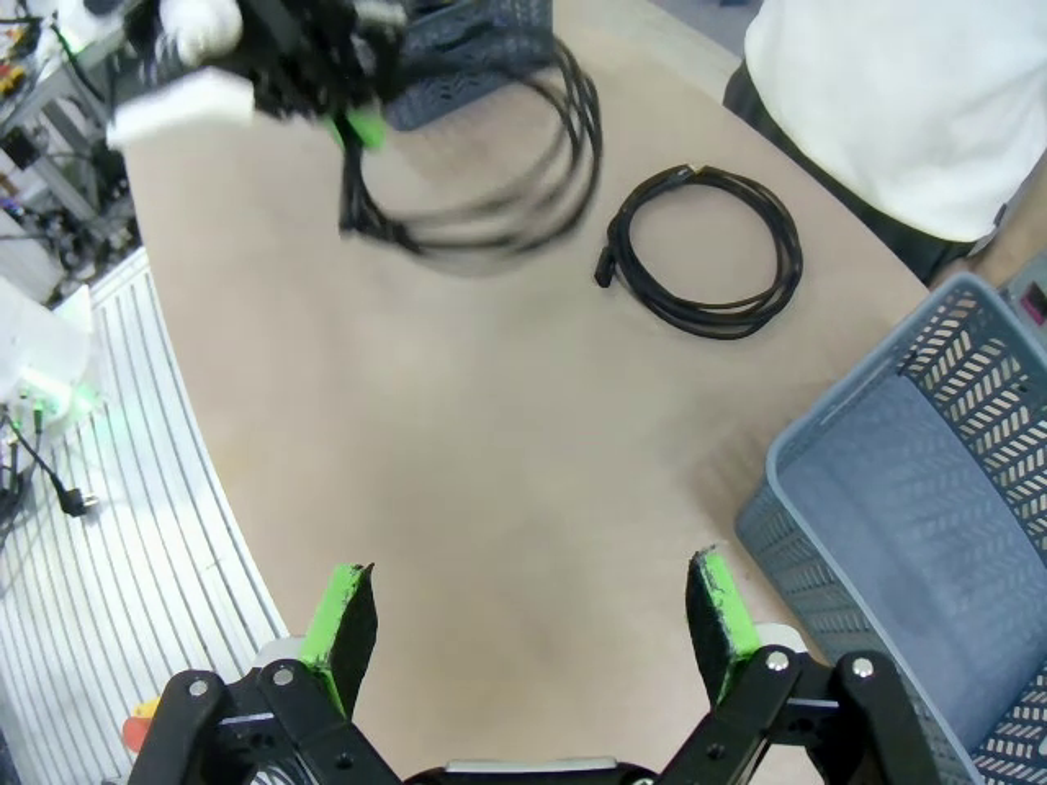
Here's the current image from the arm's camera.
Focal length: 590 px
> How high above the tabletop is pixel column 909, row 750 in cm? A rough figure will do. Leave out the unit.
32
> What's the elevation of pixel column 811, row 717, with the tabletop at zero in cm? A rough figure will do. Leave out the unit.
30
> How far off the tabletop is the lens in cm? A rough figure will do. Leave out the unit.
40
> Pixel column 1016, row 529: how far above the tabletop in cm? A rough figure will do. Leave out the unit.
0
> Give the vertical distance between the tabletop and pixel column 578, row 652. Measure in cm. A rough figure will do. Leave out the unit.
0
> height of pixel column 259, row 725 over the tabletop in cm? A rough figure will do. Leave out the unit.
31
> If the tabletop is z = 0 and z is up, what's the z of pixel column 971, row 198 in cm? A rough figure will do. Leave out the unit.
5
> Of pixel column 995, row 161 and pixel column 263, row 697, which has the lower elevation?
pixel column 995, row 161
